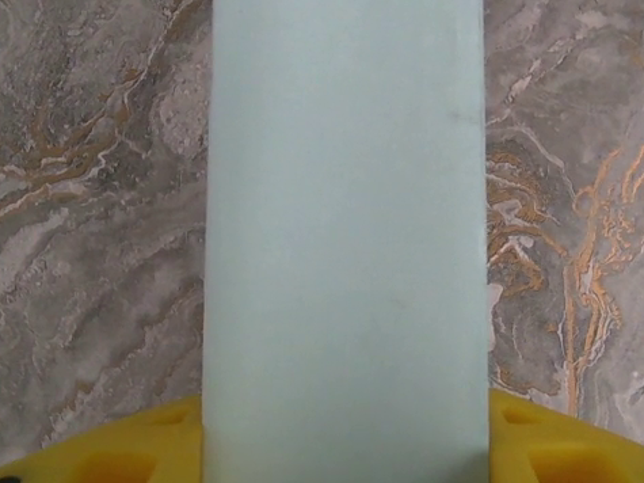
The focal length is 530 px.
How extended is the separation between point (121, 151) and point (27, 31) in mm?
63

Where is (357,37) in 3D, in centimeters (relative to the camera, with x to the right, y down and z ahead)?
(0.5, -2.9, 7.5)

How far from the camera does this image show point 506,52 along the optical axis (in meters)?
0.174

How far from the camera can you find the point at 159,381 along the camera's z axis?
187mm

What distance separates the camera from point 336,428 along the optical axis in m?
0.072

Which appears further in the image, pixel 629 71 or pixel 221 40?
pixel 629 71

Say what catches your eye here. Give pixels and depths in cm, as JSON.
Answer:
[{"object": "paper box", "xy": [347, 171], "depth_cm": 7.4}, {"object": "marble table", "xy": [29, 171], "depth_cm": 19.9}]

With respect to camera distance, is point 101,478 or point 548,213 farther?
point 548,213

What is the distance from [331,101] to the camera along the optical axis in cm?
7.5

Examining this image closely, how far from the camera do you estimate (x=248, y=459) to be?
0.073 metres

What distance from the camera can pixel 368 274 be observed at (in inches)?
2.87

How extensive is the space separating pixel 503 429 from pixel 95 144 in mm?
174

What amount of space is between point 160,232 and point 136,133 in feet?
0.124

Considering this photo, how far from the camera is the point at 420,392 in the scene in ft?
0.234

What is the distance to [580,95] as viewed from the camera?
16.9cm

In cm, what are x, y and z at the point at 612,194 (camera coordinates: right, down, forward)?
(9.3, -1.5, 16.6)

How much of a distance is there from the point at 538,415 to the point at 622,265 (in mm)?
107

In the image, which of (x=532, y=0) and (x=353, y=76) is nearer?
(x=353, y=76)
